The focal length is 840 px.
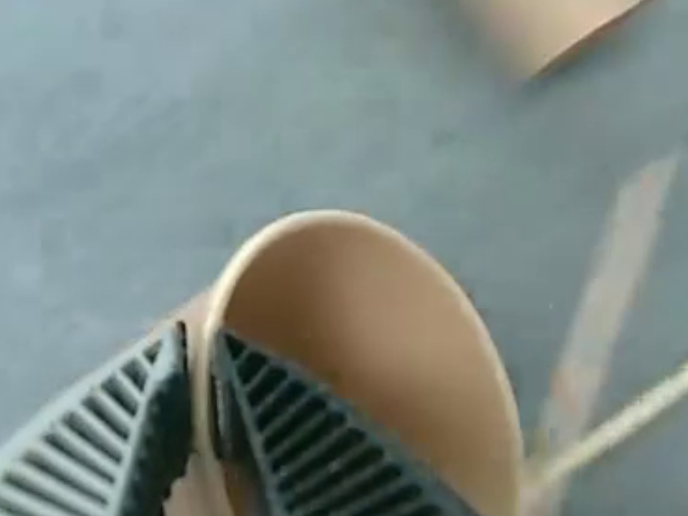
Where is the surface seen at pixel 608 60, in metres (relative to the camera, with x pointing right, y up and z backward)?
(0.110, 0.083, -0.364)

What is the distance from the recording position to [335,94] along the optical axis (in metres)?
0.334

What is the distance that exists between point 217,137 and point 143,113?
0.098 feet

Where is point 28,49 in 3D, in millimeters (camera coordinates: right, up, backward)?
(-120, 80, -315)

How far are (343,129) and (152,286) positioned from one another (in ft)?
0.317

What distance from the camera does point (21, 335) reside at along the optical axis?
0.281 metres

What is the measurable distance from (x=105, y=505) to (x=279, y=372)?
0.118 ft

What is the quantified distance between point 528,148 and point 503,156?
0.43 inches

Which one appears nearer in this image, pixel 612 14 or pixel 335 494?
pixel 335 494

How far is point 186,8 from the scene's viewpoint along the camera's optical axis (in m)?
0.334

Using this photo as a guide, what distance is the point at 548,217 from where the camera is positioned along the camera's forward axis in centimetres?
33.6

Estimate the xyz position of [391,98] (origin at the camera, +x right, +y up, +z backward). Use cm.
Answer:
(1.9, 6.4, -33.8)

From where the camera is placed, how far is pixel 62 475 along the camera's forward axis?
0.095 m

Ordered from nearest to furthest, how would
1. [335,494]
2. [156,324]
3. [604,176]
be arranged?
1. [335,494]
2. [156,324]
3. [604,176]

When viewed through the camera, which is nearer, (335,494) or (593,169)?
(335,494)

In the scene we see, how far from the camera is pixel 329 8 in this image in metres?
0.346

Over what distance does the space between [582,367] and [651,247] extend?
5.9 centimetres

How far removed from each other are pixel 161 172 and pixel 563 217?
0.513 ft

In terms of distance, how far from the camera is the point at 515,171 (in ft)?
1.113

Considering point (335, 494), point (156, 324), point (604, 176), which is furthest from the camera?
point (604, 176)

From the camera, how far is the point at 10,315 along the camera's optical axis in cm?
28.2

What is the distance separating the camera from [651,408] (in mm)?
321

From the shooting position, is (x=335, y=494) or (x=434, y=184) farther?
(x=434, y=184)
